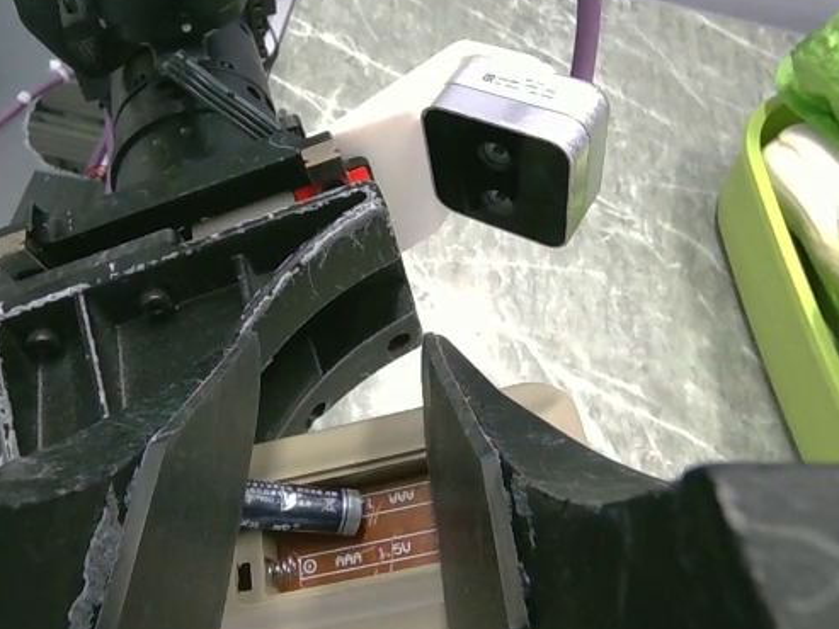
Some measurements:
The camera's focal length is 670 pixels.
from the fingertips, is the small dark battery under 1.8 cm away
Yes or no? no
